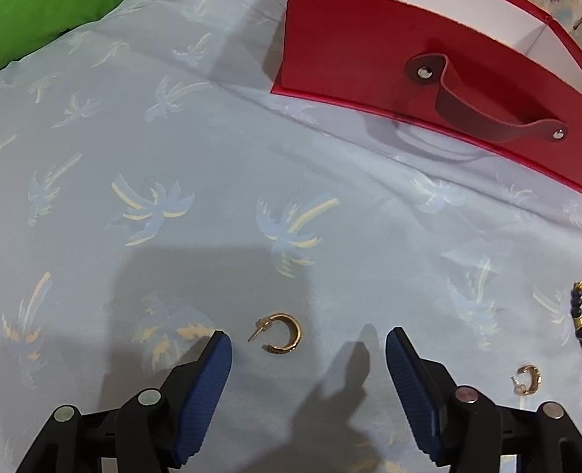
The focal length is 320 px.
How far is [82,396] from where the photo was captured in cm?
10.5

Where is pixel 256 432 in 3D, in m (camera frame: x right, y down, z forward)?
(-0.015, 0.079, 0.109)

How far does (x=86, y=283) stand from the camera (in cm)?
13.1

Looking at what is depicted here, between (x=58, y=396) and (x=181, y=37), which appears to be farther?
(x=181, y=37)

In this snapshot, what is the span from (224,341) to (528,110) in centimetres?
24.9

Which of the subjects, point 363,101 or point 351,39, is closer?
point 351,39

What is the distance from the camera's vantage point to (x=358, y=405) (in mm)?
118

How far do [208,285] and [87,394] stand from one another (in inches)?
3.11

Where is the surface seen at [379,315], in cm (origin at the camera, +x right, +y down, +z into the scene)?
(4.1, 3.7, 13.9)

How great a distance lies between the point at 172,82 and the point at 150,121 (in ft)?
0.15

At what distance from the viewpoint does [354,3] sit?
0.470ft

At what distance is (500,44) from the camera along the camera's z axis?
0.14 meters

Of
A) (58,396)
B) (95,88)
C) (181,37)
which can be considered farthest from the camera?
(181,37)

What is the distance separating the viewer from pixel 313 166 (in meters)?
0.18

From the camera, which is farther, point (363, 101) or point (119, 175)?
point (363, 101)

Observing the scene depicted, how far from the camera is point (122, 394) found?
10.9 cm

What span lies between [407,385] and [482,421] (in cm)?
3.4

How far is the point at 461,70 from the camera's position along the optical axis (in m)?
0.17

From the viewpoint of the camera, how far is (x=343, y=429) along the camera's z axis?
11.2 cm

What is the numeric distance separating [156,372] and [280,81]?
0.671 feet

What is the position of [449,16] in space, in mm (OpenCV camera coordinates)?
(205, -298, 304)

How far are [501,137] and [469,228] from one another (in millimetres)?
70

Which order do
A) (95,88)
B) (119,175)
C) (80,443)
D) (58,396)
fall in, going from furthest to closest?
(95,88) > (119,175) > (58,396) > (80,443)
